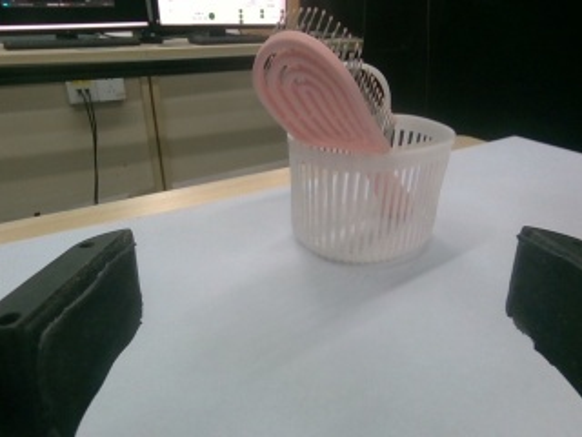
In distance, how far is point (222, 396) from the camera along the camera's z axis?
0.203 m

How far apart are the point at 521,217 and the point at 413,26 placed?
1.191 metres

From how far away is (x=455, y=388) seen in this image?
212mm

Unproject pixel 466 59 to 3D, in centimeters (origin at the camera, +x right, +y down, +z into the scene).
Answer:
(53.4, -48.5, 120.4)

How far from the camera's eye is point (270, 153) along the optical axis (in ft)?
5.551

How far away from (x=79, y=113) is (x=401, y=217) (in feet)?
4.110

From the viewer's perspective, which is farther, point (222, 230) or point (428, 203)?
point (222, 230)

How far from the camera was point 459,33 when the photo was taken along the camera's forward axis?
3.984 ft

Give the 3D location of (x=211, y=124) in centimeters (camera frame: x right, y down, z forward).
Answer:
(-30.6, -36.1, 150.9)

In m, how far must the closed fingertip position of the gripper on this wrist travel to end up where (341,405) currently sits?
0.126

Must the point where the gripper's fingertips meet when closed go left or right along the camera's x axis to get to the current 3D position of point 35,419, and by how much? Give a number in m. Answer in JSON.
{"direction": "left", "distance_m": 0.046}

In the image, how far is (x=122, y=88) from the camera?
126.4cm

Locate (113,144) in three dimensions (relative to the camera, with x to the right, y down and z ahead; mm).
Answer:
(-611, -253, 1336)

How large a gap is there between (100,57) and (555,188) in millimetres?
1223

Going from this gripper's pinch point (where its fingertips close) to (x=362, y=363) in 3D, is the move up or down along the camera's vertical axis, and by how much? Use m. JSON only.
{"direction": "down", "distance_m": 0.076}

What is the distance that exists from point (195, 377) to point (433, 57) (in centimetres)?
141.5

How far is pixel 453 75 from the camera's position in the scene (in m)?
1.268

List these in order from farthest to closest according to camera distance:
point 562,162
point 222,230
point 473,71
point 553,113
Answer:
point 473,71 > point 553,113 > point 562,162 > point 222,230

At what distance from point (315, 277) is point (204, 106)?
1.304 meters

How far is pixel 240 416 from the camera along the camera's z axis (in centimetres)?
19.3

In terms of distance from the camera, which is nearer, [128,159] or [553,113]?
[553,113]

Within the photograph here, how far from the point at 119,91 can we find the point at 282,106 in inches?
47.28

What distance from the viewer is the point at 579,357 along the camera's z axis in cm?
7.6

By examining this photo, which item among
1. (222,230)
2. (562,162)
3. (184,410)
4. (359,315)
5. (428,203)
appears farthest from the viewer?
(562,162)

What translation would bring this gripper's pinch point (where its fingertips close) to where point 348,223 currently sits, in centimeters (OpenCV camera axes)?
(3.4, -0.3, 17.9)

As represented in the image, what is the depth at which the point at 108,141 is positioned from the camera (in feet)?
4.332

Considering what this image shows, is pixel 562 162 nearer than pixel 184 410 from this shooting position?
No
